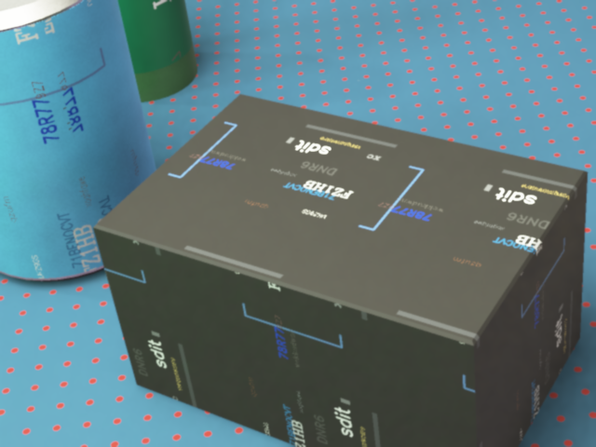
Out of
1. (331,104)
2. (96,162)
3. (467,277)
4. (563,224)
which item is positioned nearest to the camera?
(467,277)

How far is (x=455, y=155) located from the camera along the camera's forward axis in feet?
1.147

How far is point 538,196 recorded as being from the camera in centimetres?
32.9

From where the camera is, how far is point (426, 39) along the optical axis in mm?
545

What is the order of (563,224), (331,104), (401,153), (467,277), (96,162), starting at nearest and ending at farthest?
(467,277), (563,224), (401,153), (96,162), (331,104)

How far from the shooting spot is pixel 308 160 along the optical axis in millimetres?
356

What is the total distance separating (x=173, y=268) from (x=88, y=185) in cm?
8.8

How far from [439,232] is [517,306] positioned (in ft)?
0.099

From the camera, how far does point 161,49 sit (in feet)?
1.694

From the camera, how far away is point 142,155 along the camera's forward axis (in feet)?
1.400

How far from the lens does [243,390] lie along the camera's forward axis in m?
0.351

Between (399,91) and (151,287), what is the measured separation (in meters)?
0.204

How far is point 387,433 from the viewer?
1.065 feet

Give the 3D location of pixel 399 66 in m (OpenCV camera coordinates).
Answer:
(0.046, -0.071, 0.528)

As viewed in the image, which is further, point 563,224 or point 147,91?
point 147,91

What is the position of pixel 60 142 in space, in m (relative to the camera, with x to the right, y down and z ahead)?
(-0.080, -0.028, 0.393)

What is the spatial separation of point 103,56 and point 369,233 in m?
0.124

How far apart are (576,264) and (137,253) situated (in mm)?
132

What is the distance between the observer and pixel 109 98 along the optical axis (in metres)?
0.400

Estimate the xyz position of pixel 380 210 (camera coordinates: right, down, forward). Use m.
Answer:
(0.024, -0.004, 0.332)

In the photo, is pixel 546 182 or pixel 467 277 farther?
pixel 546 182

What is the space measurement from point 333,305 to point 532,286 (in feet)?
0.183
